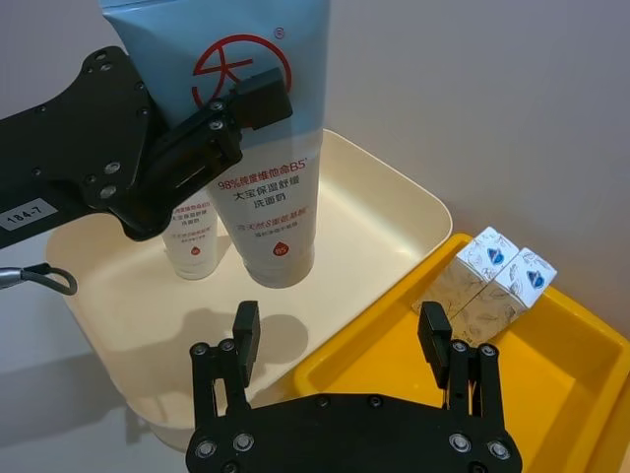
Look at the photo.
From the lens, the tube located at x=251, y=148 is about 16.3 cm away.
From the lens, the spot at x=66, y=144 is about 13.8 cm away.
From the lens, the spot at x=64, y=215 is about 14.4 cm away.
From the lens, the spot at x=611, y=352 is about 33.2 cm away.
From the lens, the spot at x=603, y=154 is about 29.3 cm away.
